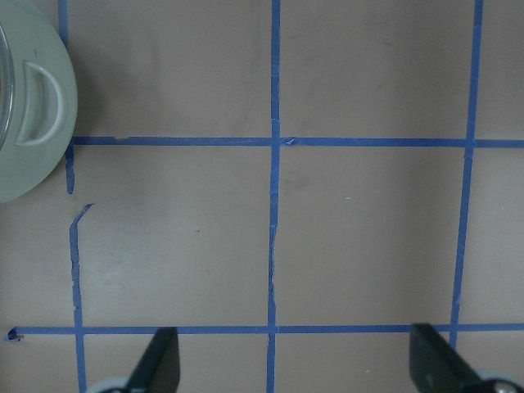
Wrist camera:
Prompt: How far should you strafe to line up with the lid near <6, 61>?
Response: Left by 8.8 in.

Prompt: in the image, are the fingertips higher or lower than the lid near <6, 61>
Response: Lower.

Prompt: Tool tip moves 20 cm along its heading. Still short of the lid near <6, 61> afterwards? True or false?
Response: False.

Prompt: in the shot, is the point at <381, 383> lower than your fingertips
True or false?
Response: True.

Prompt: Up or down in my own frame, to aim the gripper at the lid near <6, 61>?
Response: Up.

